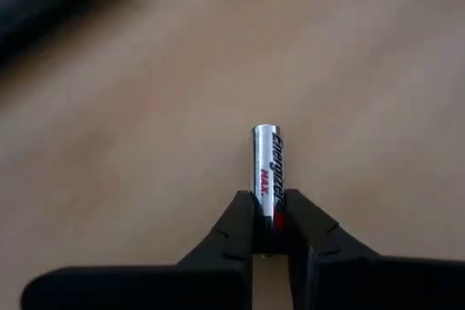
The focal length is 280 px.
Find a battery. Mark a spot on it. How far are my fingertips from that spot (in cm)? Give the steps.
Where the fingertips would meet: at (258, 206), depth: about 11.0 cm
Battery: at (268, 176), depth: about 10.5 cm
Forward = object depth - fingertip depth = 10.5 - 11.0 = -0.5 cm
Right of the fingertips: about 0.3 cm
Down from the fingertips: about -1.2 cm
Straight-line distance = sqrt(forward^2 + right^2 + down^2) = sqrt((-0.5)^2 + 0.3^2 + (-1.2)^2) = 1.3 cm
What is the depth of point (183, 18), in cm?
14.3
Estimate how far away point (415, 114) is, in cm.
11.8
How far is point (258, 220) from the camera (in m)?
0.098
